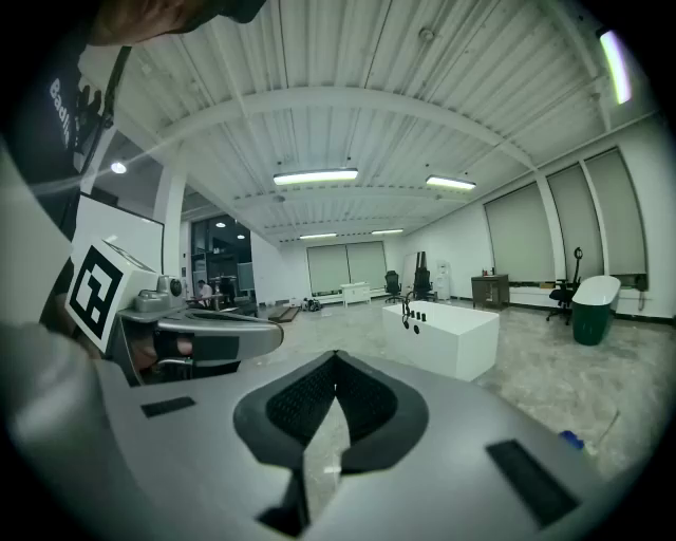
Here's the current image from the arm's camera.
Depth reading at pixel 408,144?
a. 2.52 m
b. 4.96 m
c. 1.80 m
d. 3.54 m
c.

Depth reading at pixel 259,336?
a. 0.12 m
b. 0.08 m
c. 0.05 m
a.

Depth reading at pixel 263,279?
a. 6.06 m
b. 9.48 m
a.

